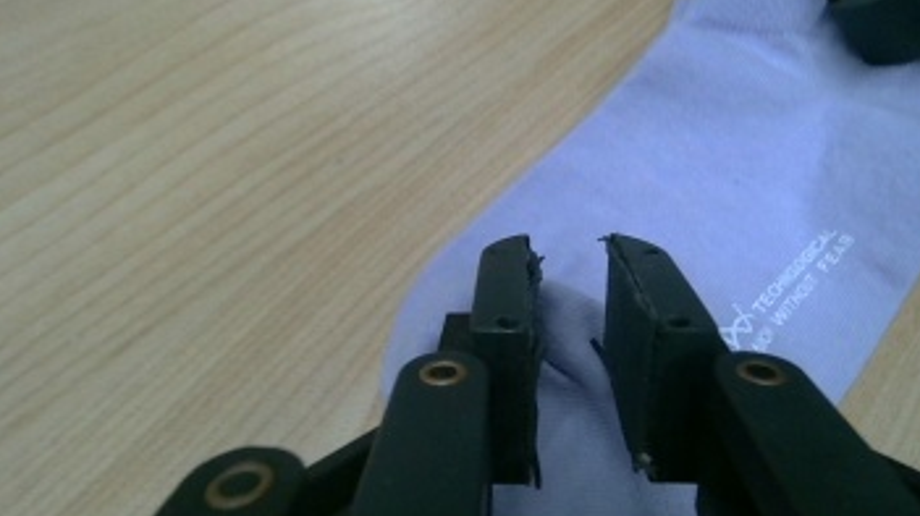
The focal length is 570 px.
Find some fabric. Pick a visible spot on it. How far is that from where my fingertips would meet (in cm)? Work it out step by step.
Where the fingertips would meet: at (562, 284), depth ≈ 11.2 cm
Fabric: at (787, 161), depth ≈ 13.2 cm
Ahead = object depth − fingertip depth = 13.2 − 11.2 = 2.0 cm
Right of the fingertips ≈ 5.5 cm
Down from the fingertips ≈ -2.8 cm
Distance = √(ahead² + right² + down²) = √(2.0² + 5.5² + (-2.8)²) = 6.5 cm
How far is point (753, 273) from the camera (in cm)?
11.3
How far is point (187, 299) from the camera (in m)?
0.126
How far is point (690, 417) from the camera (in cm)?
7.5
